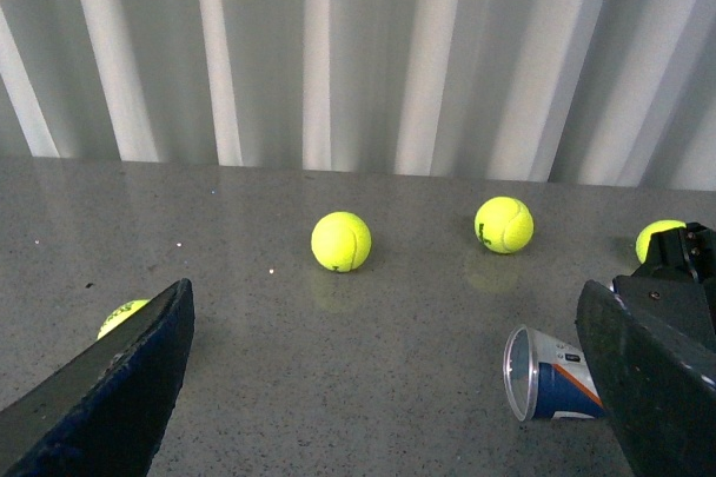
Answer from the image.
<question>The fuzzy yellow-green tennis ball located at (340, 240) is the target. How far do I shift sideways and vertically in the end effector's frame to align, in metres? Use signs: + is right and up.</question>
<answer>-0.006, -0.223</answer>
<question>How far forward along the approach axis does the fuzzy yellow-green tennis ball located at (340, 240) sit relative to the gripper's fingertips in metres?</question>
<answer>0.343</answer>
